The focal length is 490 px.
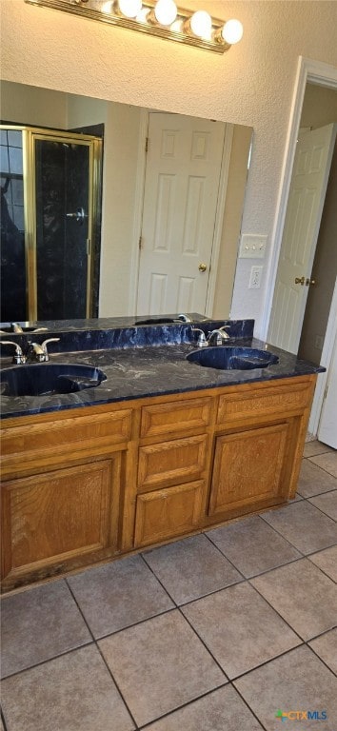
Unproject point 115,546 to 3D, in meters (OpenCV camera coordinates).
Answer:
(-0.20, 0.70, 1.88)

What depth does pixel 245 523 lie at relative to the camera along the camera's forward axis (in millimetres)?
2232

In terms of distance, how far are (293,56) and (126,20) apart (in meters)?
0.89

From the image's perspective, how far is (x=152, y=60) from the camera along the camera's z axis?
1940 millimetres

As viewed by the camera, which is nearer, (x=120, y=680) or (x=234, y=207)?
(x=120, y=680)

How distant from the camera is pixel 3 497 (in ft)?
5.03

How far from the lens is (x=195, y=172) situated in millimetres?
2176

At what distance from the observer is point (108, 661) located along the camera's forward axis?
1492 millimetres

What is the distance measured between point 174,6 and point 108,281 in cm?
106

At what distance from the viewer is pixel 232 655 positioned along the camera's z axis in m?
1.55

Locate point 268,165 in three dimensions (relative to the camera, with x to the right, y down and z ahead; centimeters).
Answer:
(50, -99, 241)

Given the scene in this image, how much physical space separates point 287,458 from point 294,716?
1.07 m

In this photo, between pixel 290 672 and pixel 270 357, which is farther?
pixel 270 357

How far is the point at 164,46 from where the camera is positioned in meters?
1.95

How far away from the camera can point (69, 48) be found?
1.78 m

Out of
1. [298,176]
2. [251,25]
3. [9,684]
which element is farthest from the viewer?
[298,176]

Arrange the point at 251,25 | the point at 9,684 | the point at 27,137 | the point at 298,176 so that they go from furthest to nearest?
the point at 298,176, the point at 251,25, the point at 27,137, the point at 9,684

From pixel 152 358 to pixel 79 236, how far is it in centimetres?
58

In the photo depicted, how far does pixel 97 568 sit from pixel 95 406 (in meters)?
0.70

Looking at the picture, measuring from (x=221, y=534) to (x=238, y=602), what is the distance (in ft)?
1.27

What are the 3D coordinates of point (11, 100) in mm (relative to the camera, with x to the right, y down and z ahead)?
(-557, -943, 1731)

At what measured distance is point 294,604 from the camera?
1.78 m

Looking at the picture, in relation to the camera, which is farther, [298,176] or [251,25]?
[298,176]
